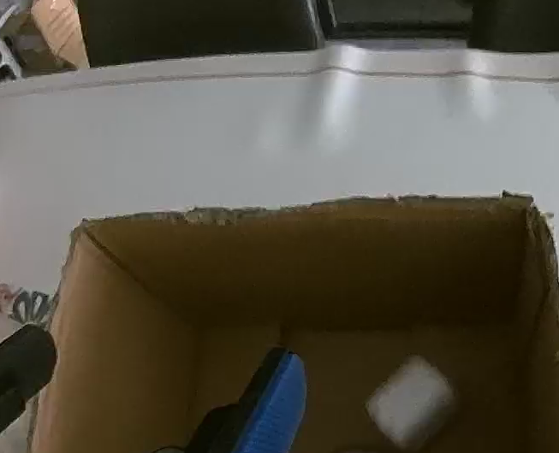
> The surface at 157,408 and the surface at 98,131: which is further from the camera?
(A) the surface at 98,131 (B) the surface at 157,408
A
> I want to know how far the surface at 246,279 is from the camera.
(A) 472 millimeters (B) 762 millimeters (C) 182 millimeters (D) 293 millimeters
D
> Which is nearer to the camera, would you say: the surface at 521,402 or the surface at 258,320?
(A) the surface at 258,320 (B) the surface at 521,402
B
